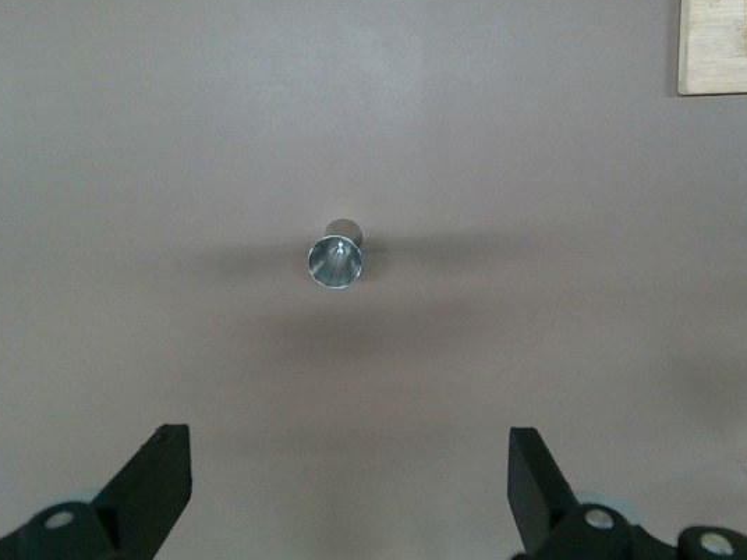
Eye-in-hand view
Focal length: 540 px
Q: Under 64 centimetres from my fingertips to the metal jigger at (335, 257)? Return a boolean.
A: true
